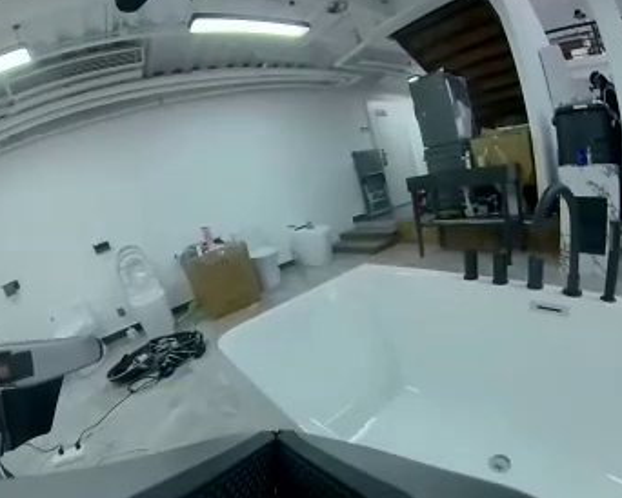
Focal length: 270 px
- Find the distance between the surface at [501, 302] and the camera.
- About 2.3 ft
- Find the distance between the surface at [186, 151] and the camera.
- About 10.1 ft
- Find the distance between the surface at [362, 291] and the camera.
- About 3.6 ft
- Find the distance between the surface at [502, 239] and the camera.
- About 8.2 ft
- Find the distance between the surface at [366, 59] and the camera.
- About 12.0 ft
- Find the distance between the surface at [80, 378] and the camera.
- About 5.9 ft
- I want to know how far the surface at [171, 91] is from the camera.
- About 9.2 ft
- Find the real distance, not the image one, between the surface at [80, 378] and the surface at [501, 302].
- About 9.8 ft
